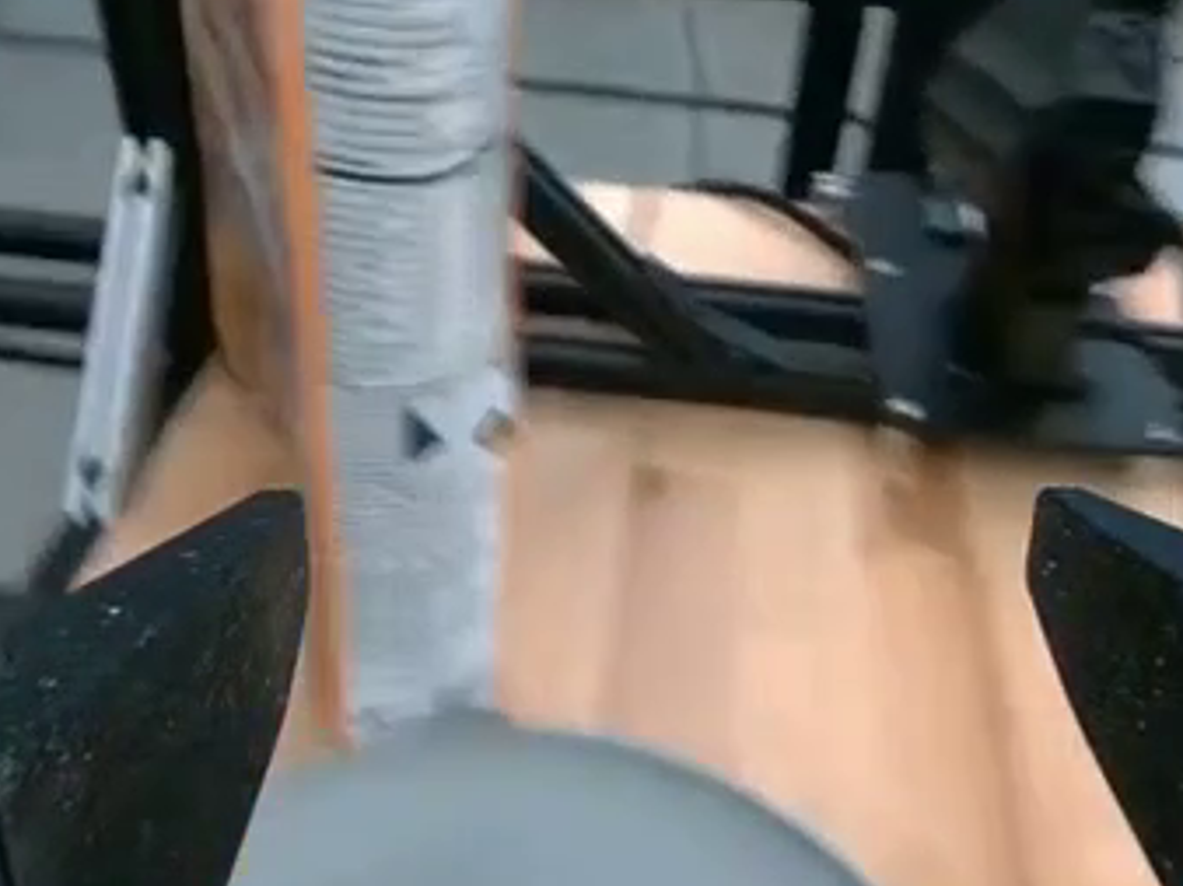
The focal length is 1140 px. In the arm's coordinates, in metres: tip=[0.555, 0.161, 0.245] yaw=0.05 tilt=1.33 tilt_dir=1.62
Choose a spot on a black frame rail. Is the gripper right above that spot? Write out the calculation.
Black frame rail: pixel (1044, 383)
Where the gripper would land: below the image
Offset right in the image ≈ 0.197 m
Offset up in the image ≈ 0.315 m
Image right, in the arm's axes = (cos(yaw), sin(yaw)) = (cos(0.05), sin(0.05)) = (0.999, 0.050)
Image up, in the arm's axes = (-sin(yaw), cos(yaw)) = (-0.050, 0.999)
Move = offset right × image right + offset up × image up = 0.197 × (0.999, 0.050) + 0.315 × (-0.050, 0.999) = (0.181, 0.325) m
Target = tip + move = (0.555, 0.161) + (0.181, 0.325) = (0.736, 0.486) m
Length of the move = √(0.181² + 0.325²) = 0.372 m
Lined up (within 0.02 m)? 0.372 ≥ 0.02, so no
